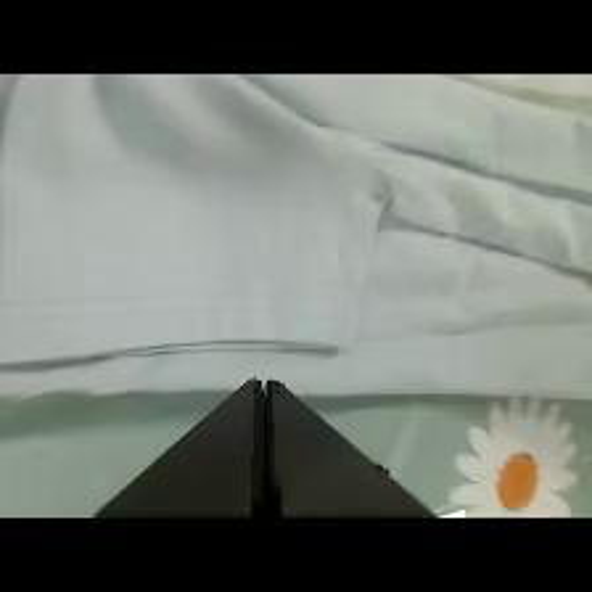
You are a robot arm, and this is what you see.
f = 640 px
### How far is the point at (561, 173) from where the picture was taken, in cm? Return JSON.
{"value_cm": 42.7}

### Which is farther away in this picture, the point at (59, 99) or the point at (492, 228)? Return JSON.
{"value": "point at (492, 228)"}

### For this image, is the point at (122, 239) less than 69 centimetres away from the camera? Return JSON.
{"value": true}

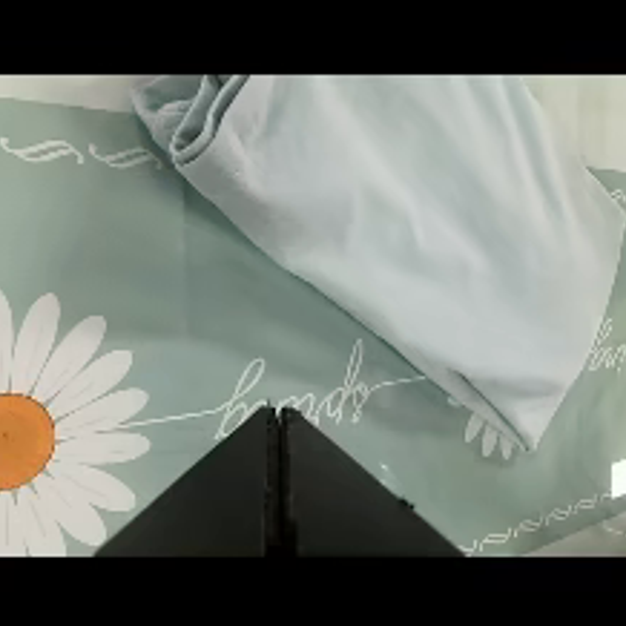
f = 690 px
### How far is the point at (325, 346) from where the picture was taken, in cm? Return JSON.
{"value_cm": 35.9}

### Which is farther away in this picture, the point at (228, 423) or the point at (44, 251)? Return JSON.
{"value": "point at (228, 423)"}

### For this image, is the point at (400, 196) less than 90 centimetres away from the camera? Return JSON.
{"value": true}

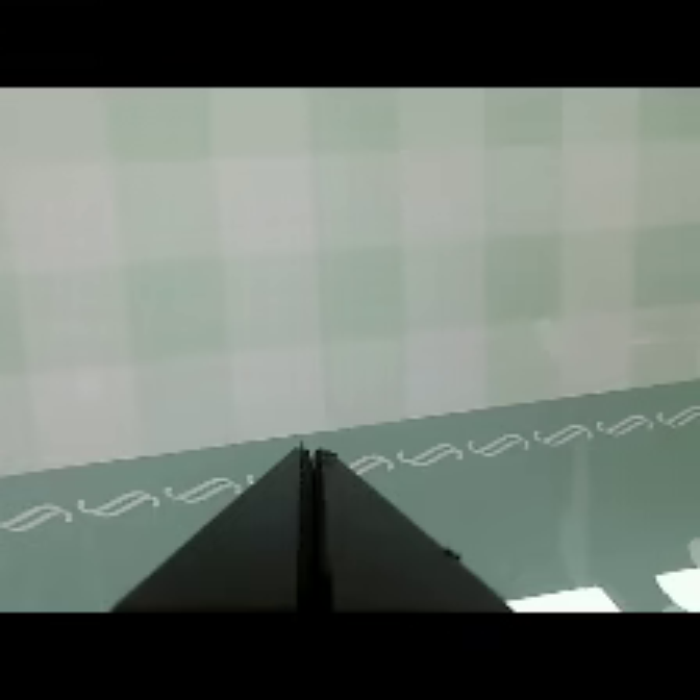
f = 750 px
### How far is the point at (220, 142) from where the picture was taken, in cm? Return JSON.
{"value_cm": 30.1}

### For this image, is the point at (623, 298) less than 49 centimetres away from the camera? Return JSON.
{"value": true}

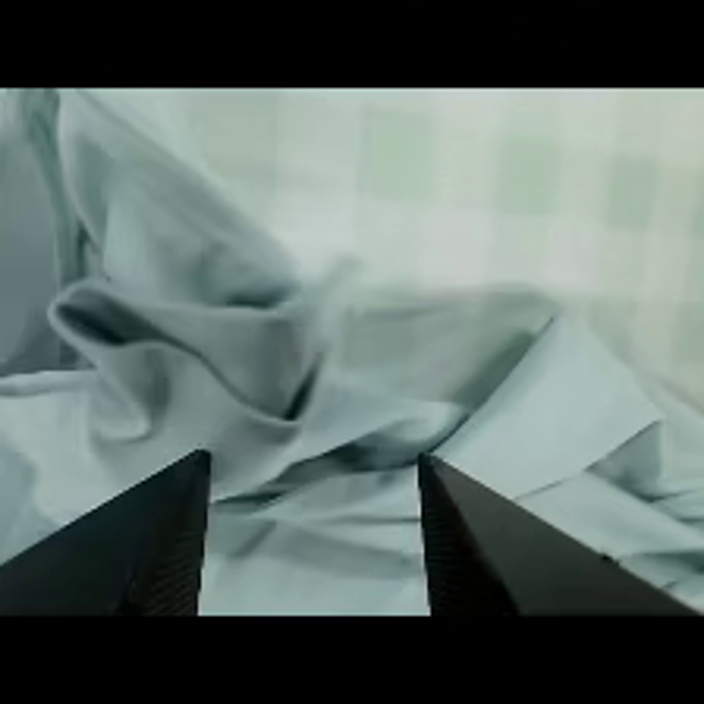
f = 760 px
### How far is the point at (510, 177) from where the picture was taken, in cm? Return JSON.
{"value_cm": 38.0}

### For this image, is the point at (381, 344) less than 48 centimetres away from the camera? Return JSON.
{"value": true}

